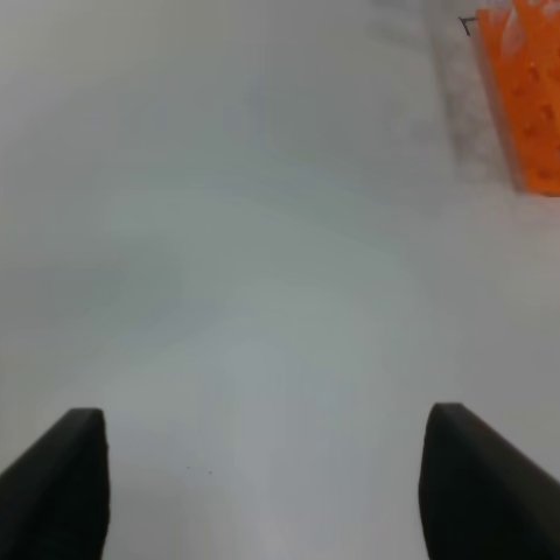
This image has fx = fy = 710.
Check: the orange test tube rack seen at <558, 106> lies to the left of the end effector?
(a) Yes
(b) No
b
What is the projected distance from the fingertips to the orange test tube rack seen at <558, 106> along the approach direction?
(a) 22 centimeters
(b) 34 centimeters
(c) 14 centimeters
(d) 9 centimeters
b
